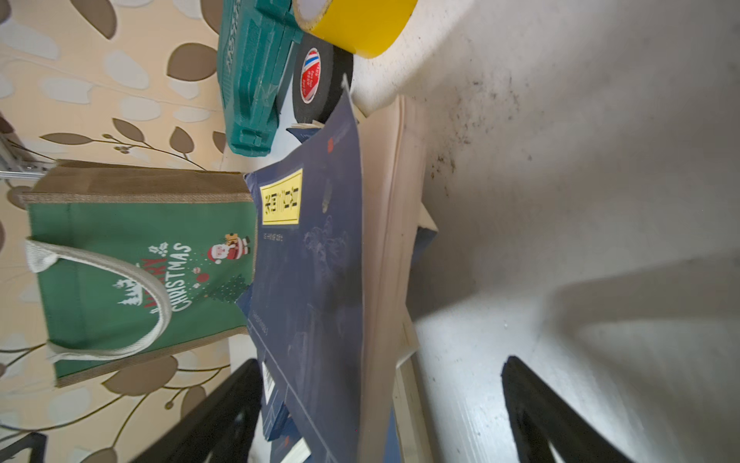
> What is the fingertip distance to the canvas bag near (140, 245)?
From the fingertips, the distance to the canvas bag near (140, 245) comes to 419 millimeters.
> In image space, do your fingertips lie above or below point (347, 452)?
The fingertips appear above point (347, 452) in the picture.
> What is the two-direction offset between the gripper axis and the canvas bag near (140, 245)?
The alignment correction needed for the canvas bag near (140, 245) in the gripper's own frame is 329 millimeters to the left and 92 millimeters down.
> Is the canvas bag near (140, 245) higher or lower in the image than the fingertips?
The canvas bag near (140, 245) is higher in the image.
